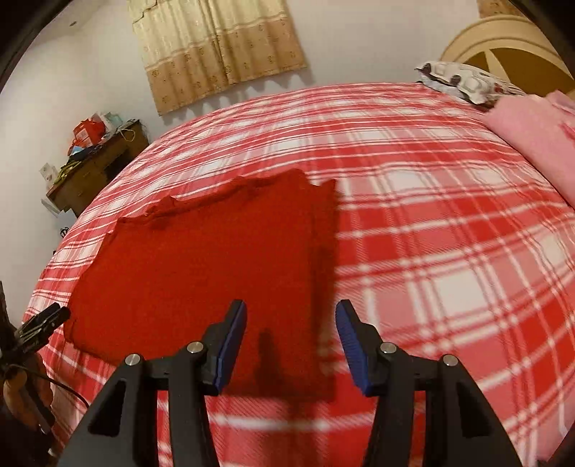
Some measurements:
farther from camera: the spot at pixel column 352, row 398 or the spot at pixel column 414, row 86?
spot at pixel column 414, row 86
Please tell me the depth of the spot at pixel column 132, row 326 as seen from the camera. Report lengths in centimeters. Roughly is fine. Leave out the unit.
17
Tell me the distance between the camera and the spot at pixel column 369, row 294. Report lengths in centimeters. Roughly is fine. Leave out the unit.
16
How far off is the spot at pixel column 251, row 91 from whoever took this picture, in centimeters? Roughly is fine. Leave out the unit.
161
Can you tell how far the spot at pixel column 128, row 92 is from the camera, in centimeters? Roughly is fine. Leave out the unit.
141
